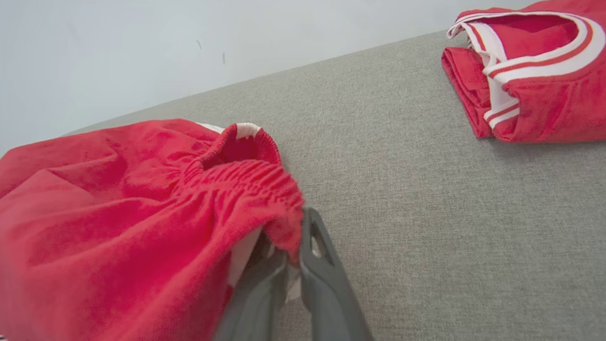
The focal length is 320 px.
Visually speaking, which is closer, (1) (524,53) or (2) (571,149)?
(2) (571,149)

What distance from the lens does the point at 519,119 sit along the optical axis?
0.17 metres

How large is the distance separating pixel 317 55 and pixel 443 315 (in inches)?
19.69

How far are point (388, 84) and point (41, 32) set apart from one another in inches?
26.62

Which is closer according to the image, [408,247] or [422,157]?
[408,247]

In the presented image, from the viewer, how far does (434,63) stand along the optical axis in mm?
306

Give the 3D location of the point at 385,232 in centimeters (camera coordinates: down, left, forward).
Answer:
(3.5, -4.7, 17.7)

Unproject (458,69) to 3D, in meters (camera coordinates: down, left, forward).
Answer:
(-0.077, -0.121, 0.253)

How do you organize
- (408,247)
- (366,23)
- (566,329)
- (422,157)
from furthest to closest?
(366,23)
(422,157)
(408,247)
(566,329)

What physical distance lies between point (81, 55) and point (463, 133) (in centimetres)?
71.1

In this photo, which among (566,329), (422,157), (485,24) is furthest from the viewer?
(485,24)

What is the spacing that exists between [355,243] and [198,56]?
21.10 inches

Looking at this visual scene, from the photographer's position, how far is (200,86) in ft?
2.08

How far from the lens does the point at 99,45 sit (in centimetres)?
61.6

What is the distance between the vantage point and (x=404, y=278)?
0.15 m

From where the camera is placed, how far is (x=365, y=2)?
504 mm

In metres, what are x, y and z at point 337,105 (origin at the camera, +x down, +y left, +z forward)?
(-0.061, -0.033, 0.312)

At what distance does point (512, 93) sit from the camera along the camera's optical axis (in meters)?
0.17

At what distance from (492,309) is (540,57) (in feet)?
0.45

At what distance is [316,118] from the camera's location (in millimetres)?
308

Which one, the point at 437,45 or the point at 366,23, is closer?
the point at 437,45

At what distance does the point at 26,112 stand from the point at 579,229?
98.8 cm

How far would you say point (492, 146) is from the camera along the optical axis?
0.643 ft
